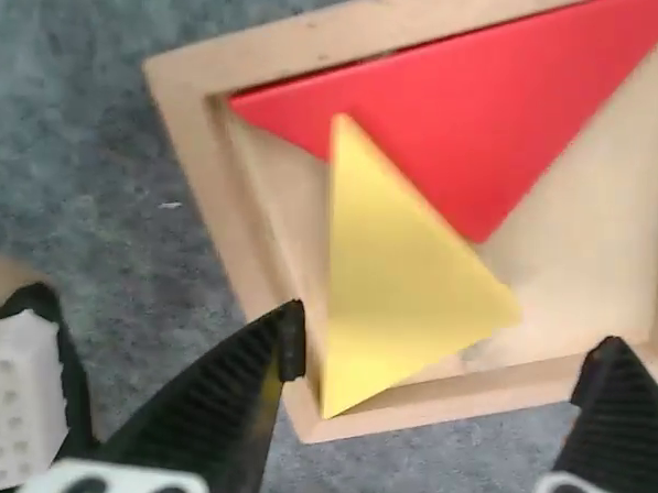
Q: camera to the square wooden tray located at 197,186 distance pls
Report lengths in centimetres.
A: It's about 12.1cm away.
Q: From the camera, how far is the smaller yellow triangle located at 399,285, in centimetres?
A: About 13.8cm.
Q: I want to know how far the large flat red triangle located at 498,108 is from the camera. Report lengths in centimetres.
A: Depth: 11.3cm.
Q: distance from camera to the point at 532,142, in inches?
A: Close to 4.6in.
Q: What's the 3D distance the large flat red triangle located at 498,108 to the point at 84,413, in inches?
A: Just about 6.2in.
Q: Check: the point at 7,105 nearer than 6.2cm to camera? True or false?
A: False.
